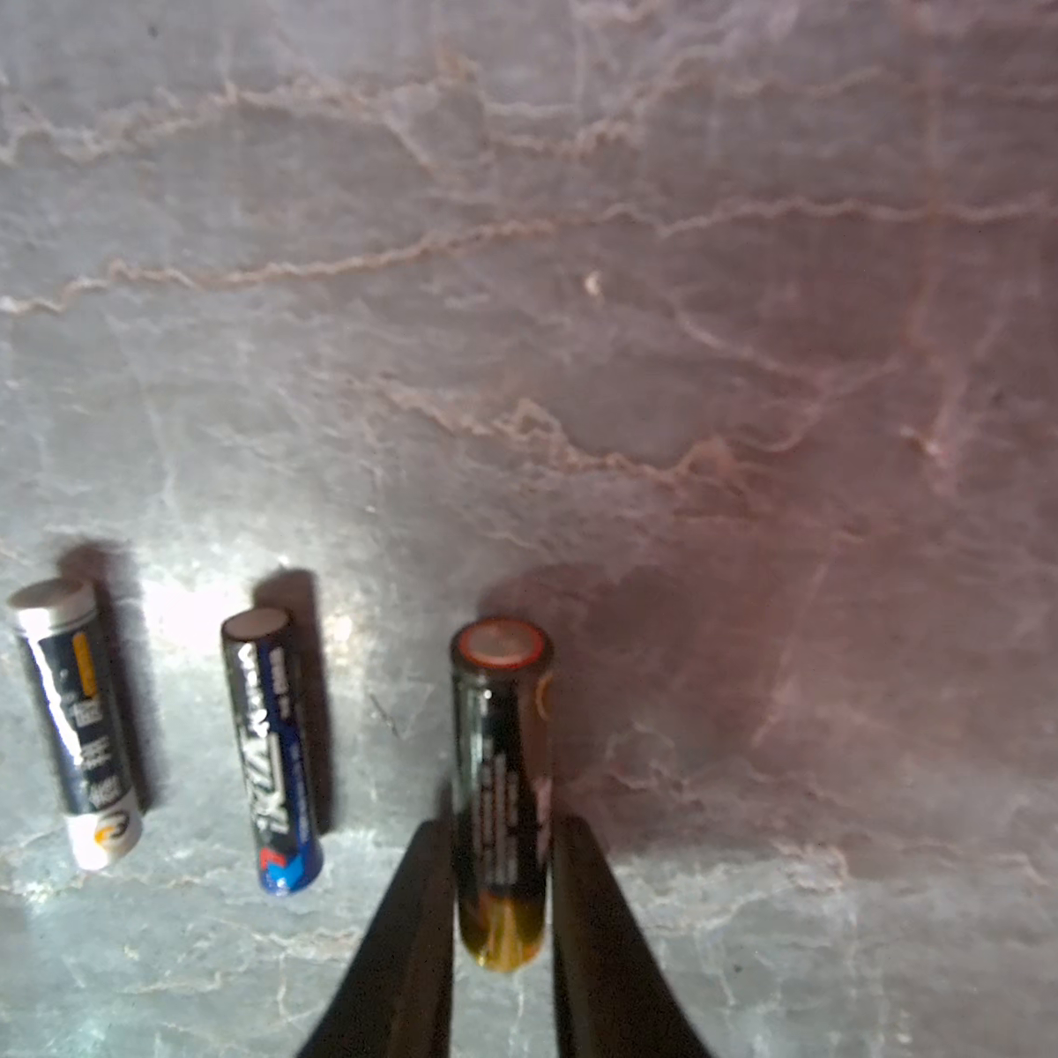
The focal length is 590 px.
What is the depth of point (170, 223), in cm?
7.1
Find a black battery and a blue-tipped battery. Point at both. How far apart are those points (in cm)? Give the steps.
Black battery: pixel (501, 651), depth ≈ 7.7 cm
Blue-tipped battery: pixel (260, 641), depth ≈ 7.9 cm
Gap in the image plane ≈ 3.2 cm
Depth gap = 7.9 - 7.7 = 0.2 cm
Straight-line distance = √(gap in the image plane² + depth gap²) = √(3.2² + 0.2²) = 3.2 cm
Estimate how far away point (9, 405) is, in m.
0.079
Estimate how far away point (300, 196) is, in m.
0.069
